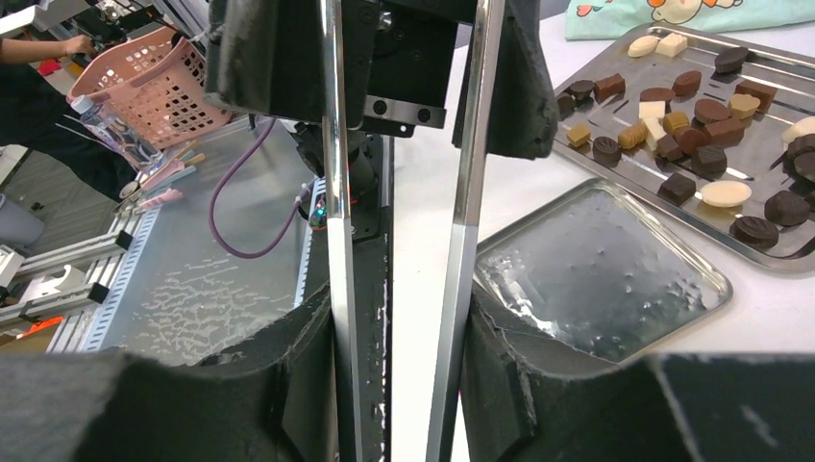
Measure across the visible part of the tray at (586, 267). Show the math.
Physical size ≈ 18.1 cm
Edges: (527, 216), (665, 335)
Apparent size = √((665 - 527)² + (335 - 216)²) = 182 px
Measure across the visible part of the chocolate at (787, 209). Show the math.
Physical size ≈ 3.2 cm
Edges: (787, 191), (787, 225)
Apparent size = 225 - 191 = 34 px
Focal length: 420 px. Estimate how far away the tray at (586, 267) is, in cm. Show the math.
Depth = focal length · physical size / apparent size = 420 · 18.1 / 182 = 41.8 cm
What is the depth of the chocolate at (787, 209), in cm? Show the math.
Depth = focal length · physical size / apparent size = 420 · 3.2 / 34 = 39.5 cm
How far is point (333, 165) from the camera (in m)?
0.103
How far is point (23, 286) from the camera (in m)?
0.780
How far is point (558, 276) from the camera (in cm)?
42.9
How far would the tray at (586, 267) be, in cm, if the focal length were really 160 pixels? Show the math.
Depth = focal length · physical size / apparent size = 160 · 18.1 / 182 = 15.9 cm
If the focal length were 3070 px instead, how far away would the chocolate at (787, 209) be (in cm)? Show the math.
Depth = focal length · physical size / apparent size = 3070 · 3.2 / 34 = 288.9 cm
